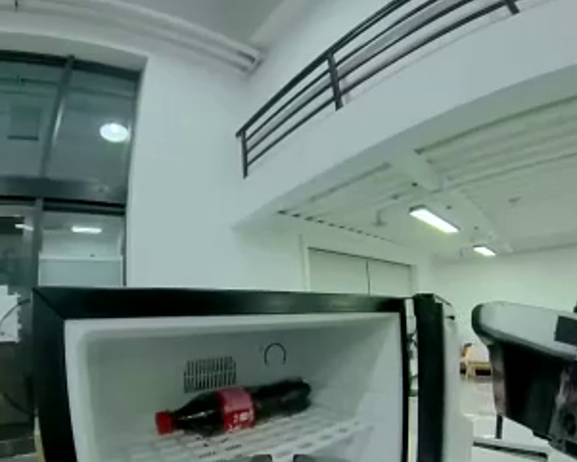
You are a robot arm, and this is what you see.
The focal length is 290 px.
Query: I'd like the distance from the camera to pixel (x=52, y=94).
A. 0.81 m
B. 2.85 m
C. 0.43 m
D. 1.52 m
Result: B.
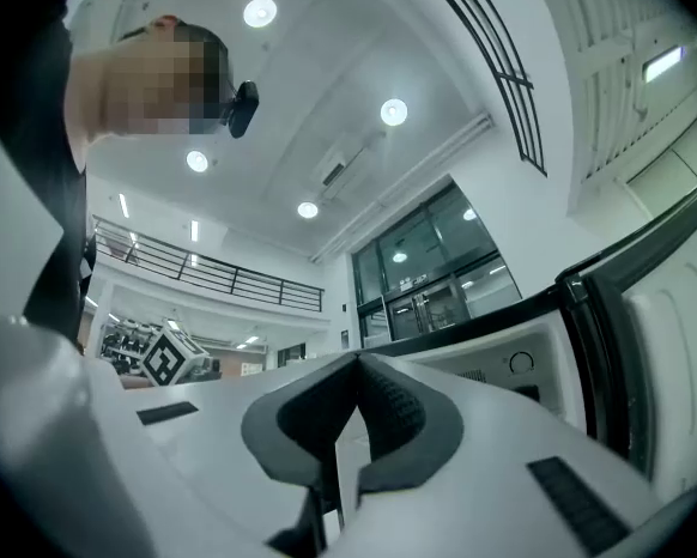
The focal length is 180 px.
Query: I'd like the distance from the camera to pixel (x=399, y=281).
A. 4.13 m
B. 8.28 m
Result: A.
